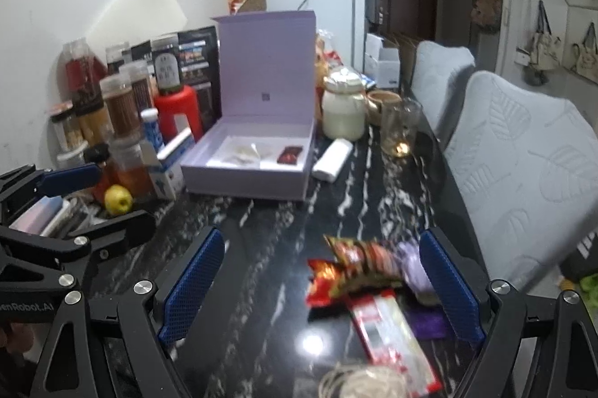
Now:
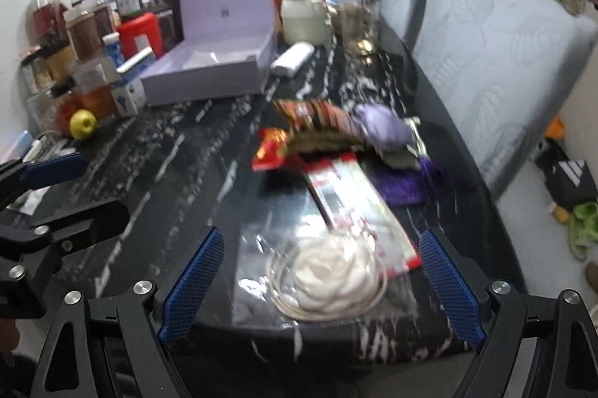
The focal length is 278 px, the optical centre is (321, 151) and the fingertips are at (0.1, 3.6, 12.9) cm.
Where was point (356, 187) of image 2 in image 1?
[393, 324]
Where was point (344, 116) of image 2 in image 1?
[388, 258]
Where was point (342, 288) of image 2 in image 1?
out of view
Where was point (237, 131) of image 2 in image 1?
[282, 247]
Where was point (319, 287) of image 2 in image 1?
out of view
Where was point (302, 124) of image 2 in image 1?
[353, 270]
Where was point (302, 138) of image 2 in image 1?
[352, 282]
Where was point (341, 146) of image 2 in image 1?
[383, 284]
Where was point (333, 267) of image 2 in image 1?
[374, 396]
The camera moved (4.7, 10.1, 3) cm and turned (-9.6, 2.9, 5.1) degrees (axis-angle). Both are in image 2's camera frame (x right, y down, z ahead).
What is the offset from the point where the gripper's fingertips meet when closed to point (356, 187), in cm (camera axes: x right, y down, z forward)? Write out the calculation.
Same point in image 1: (393, 324)
Lens distortion: too large to triangulate
Depth by eye ≈ 24.9 cm
Right of the camera = (x - centre x) × depth / focal length = (356 - 321) × 24.9 / 278 = 3.1 cm
Down from the camera = (y - centre y) × depth / focal length = (187 - 151) × 24.9 / 278 = 3.2 cm
Offset = (right, down, depth) - fingertips = (3.1, 3.2, 24.9) - (0.1, 3.6, 12.9) = (3.0, -0.4, 12.0) cm
Would closing now pinch that exact spot? no
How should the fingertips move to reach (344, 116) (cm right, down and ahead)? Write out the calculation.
Same point in image 1: (388, 258)
Lens distortion: too large to triangulate
Depth by eye ≈ 28.6 cm
Right of the camera = (x - centre x) × depth / focal length = (344 - 321) × 28.6 / 278 = 2.4 cm
Down from the camera = (y - centre y) × depth / focal length = (116 - 151) × 28.6 / 278 = -3.6 cm
Offset = (right, down, depth) - fingertips = (2.4, -3.6, 28.6) - (0.1, 3.6, 12.9) = (2.3, -7.2, 15.7) cm
Would closing now pinch that exact spot? no
